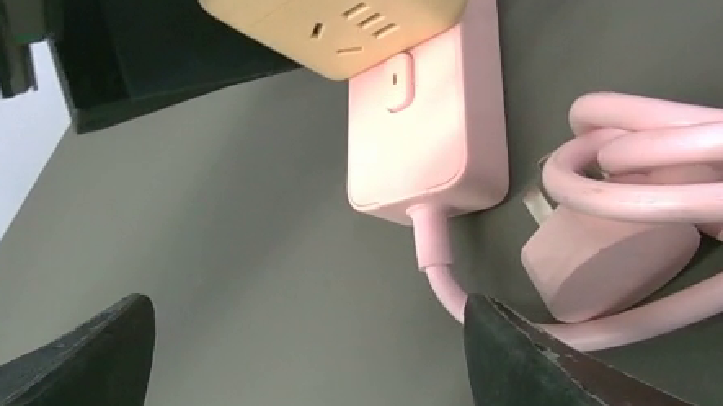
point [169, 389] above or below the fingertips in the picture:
below
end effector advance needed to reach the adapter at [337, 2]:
8cm
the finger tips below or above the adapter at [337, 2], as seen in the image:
below
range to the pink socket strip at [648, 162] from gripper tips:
8cm
